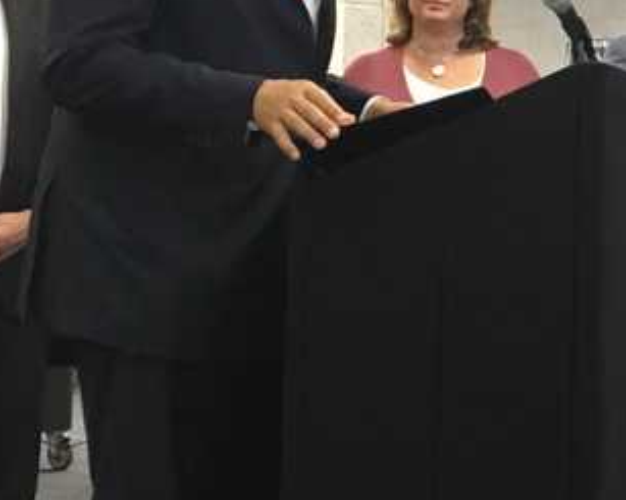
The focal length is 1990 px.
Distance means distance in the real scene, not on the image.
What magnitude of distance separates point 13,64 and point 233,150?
4.70 feet

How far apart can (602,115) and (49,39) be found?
2.41ft

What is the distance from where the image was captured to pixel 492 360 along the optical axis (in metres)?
1.92

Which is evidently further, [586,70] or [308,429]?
[308,429]

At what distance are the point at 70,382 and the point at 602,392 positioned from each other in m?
4.13

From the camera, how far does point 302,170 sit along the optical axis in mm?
2129

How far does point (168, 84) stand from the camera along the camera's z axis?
7.12ft

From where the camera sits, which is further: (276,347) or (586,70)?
(276,347)

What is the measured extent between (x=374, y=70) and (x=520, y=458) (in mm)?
2492

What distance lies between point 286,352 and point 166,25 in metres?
0.42

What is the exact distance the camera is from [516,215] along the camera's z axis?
1.89 meters

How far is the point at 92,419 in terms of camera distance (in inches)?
93.2

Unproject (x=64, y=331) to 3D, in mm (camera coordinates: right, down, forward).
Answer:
(-289, 95, 2327)

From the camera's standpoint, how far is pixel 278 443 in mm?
2371

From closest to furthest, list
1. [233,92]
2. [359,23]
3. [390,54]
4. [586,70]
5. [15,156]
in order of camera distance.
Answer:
[586,70] → [233,92] → [15,156] → [390,54] → [359,23]

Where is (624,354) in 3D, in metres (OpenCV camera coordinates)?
(0.29, 0.10, 1.87)

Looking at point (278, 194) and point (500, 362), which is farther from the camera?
point (278, 194)

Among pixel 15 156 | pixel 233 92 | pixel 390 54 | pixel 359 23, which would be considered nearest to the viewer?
pixel 233 92

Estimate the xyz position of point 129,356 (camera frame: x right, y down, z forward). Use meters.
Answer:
(-0.21, 0.12, 2.29)

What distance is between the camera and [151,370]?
2.29m

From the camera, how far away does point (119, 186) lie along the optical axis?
230 centimetres

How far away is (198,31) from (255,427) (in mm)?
471

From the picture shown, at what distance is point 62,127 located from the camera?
7.81ft
